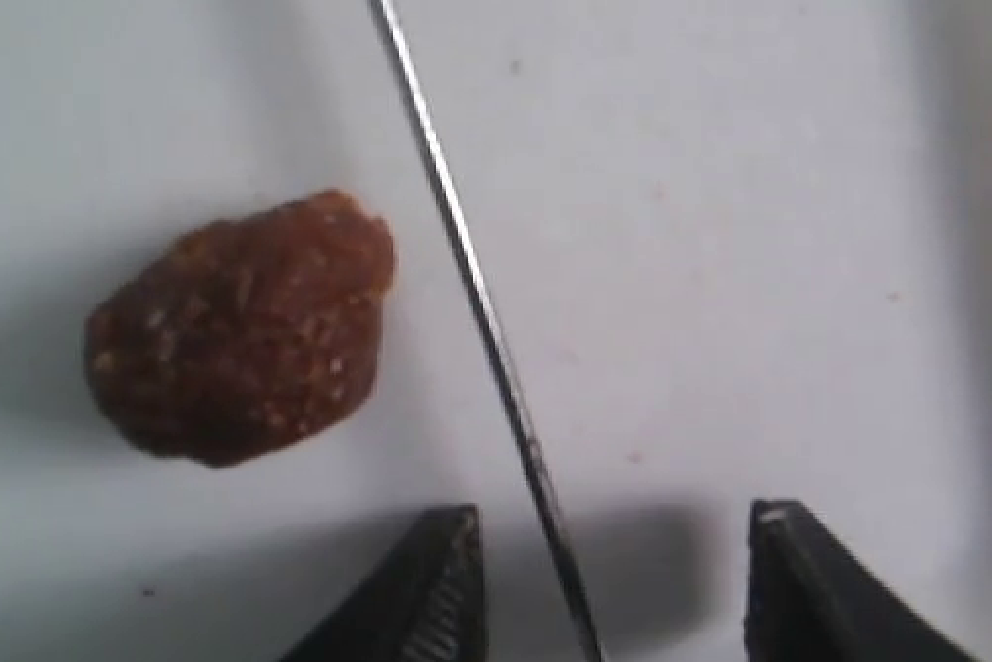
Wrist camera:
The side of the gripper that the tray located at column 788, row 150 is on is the right.
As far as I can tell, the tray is 4.4 inches from the camera.
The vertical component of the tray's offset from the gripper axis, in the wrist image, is 2.0 inches up.
